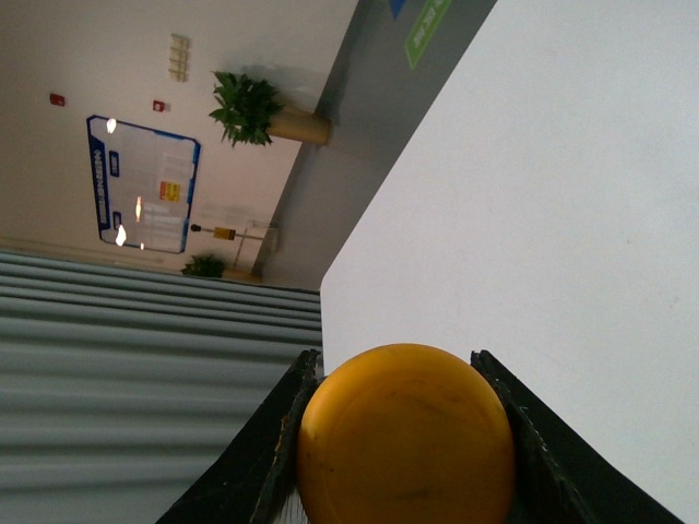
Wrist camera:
- Guess how far the yellow button @ <406, 437> is from the lens. (in cm) Digits only.
= 7.2
- Could you estimate how far the point at <519, 50> is from the camera? (in cm) Digits only.
= 41.2
- Give me the range from the camera to the point at <473, 135>. (in cm) Digits only.
= 46.5
- How far off is the point at <599, 409> from whoever took this picture? (in cm) Digits only.
= 28.8
- Give me the range from the camera to the point at <492, 340>. (in cm) Digits only.
= 39.7
- I need to know: is the point at <668, 21> nearer the camera than the point at <525, 52> is?
= yes
